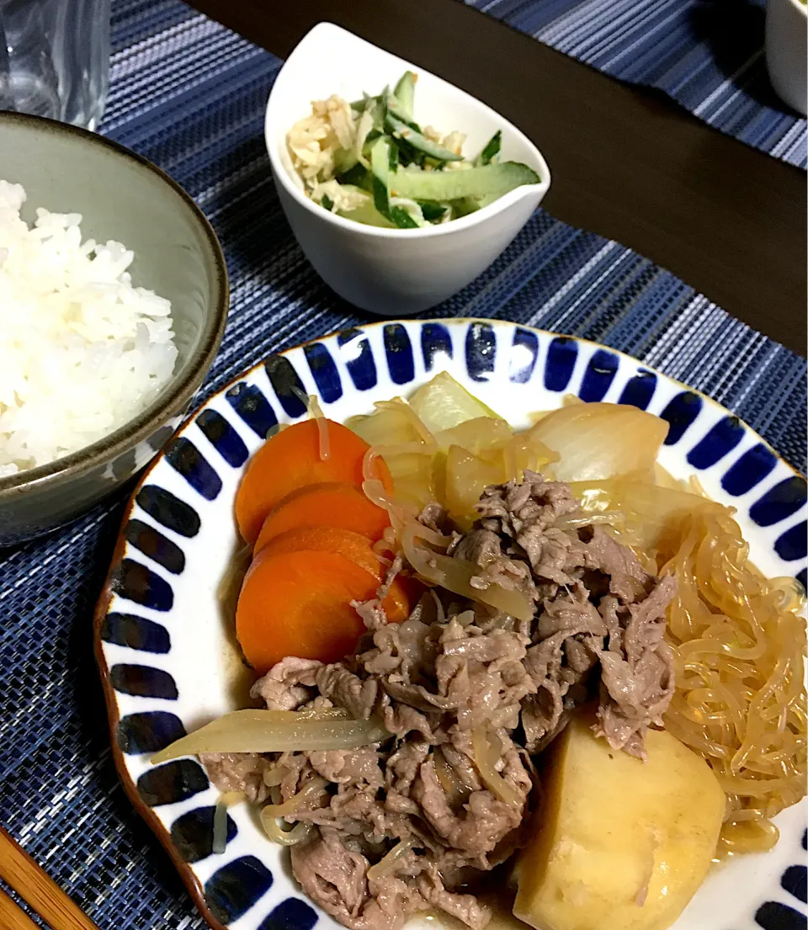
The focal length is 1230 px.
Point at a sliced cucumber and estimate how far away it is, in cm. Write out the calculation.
Pixel: (463, 183)
Opposite edges: (392, 188), (538, 175)
Size in the image = sqrt((538 - 392)^2 + (188 - 175)^2) = 147 px
Real size ≈ 4.6 cm
Distance = focal length * real size / size in the image = 1230 * 4.6 / 147 = 38.5 cm
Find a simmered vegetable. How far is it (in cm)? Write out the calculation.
Pixel: (308, 599)
Opposite edges: (237, 629), (380, 571)
Size in the image = sqrt((380 - 237)^2 + (629 - 571)^2) = 154 px
Real size ≈ 3.9 cm
Distance = focal length * real size / size in the image = 1230 * 3.9 / 154 = 31.1 cm
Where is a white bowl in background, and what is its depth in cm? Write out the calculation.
Pixel: (374, 248)
Opposite edges: (304, 36), (458, 290)
Size in the image = sqrt((458 - 304)^2 + (290 - 36)^2) = 297 px
Real size ≈ 9.5 cm
Distance = focal length * real size / size in the image = 1230 * 9.5 / 297 = 39.3 cm
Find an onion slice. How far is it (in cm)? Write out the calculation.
Pixel: (274, 734)
Opposite edges: (151, 756), (384, 728)
Size in the image = sqrt((384 - 151)^2 + (756 - 728)^2) = 235 px
Real size ≈ 5.6 cm
Distance = focal length * real size / size in the image = 1230 * 5.6 / 235 = 29.3 cm
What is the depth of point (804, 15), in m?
0.504
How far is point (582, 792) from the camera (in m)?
0.286
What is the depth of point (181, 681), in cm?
30.7
